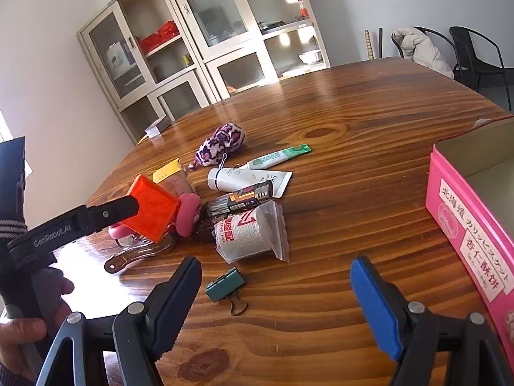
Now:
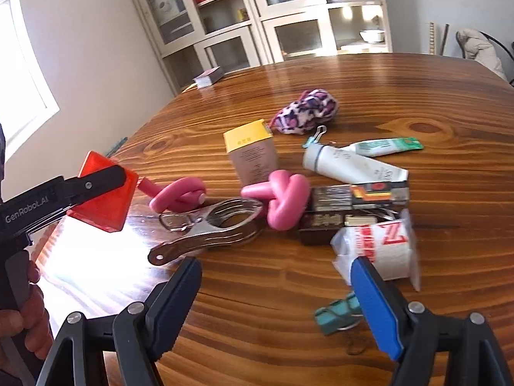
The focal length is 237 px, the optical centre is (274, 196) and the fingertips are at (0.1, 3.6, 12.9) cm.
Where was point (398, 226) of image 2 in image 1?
[251, 211]
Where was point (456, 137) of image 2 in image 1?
[348, 132]
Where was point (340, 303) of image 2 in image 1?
[223, 278]
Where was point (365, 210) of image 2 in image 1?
[240, 209]
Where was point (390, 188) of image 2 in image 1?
[255, 188]
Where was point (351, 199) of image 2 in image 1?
[228, 203]
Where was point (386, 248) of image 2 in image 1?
[240, 228]
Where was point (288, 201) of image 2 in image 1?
[182, 214]
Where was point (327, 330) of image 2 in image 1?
[214, 298]
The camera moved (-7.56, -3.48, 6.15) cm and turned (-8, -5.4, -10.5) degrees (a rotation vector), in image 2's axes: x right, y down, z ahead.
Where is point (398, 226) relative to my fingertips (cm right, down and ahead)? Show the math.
Match in image 1: (251, 211)
Lens distortion: too large to triangulate
Depth by eye ≈ 13.0 cm
Right of the camera ≈ 7.6 cm
Down from the camera ≈ 1.8 cm
From the fingertips = (right, down, depth) - fingertips = (7.6, 1.8, 13.0) - (0.1, 3.6, 12.9) = (7.5, -1.8, 0.1) cm
If I closed now, would that point be between the fingertips? no
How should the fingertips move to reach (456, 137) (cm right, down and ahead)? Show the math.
Match in image 1: (348, 132)
Lens distortion: too large to triangulate
Depth by eye ≈ 22.4 cm
Right of the camera ≈ 22.6 cm
Down from the camera ≈ -7.4 cm
From the fingertips = (right, down, depth) - fingertips = (22.6, -7.4, 22.4) - (0.1, 3.6, 12.9) = (22.5, -11.0, 9.5) cm
If I closed now, would that point be between the fingertips? no
